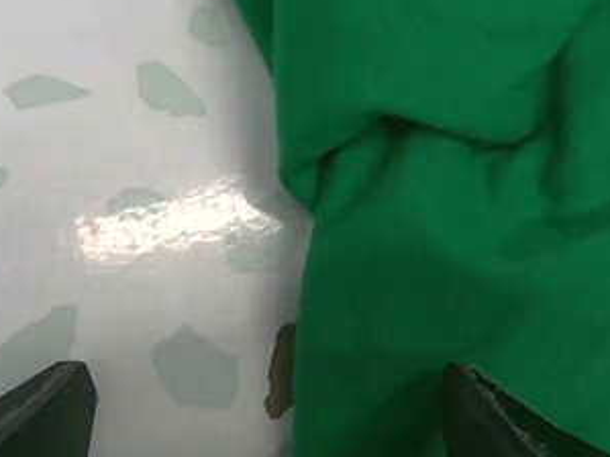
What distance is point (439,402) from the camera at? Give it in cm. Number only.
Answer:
15.0
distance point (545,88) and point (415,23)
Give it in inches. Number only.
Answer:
1.4
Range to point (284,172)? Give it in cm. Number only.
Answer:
15.4
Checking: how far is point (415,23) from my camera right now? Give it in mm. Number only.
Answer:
143
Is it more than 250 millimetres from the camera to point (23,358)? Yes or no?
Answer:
No.
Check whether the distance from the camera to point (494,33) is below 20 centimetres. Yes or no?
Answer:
Yes.
